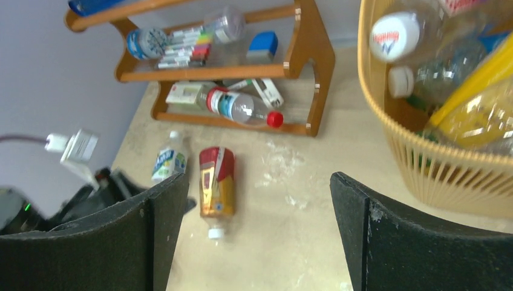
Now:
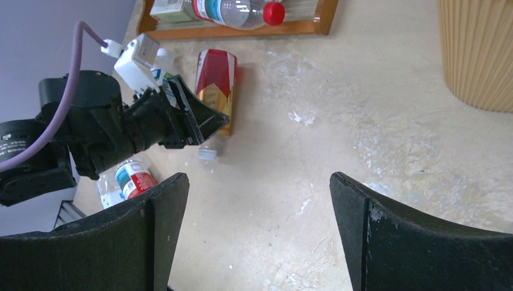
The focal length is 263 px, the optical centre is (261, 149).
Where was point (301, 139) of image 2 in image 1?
[296, 220]
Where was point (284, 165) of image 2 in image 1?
[282, 242]
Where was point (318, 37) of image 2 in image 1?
[308, 138]
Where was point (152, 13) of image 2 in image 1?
[168, 100]
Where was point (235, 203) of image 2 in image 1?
[238, 275]
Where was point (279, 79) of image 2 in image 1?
[277, 167]
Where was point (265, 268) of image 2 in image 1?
out of view
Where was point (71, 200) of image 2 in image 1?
hidden
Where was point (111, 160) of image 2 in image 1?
moved
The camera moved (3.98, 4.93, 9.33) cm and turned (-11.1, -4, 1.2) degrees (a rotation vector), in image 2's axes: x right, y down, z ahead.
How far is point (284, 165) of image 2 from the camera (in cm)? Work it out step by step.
In image 1: (282, 242)
Lens distortion: small
With the camera's turn undone = (282, 242) rotated by (11.1, 4, -1.2) degrees = (301, 188)
Parallax in y = 188 - 165 = 23 px
Pixels from centre = 188 - 149 = 39 px
Depth = (focal length * move down - pixels from centre * move ahead) / parallax = (263 * 4.93 - 39 * 9.33) / 23 = (1296.59 - 363.87) / 23 = 932.72 / 23 = 40.6 cm
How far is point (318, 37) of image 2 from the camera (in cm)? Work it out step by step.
In image 1: (308, 138)
Lens distortion: small
With the camera's turn undone = (308, 138) rotated by (11.1, 4, -1.2) degrees = (328, 84)
Parallax in y = 84 - 37 = 47 px
Pixels from centre = 84 - 149 = -65 px
Depth = (focal length * move down - pixels from centre * move ahead) / parallax = (263 * 4.93 - (-65) * 9.33) / 47 = (1296.59 - (-606.45)) / 47 = 1903.04 / 47 = 40.5 cm
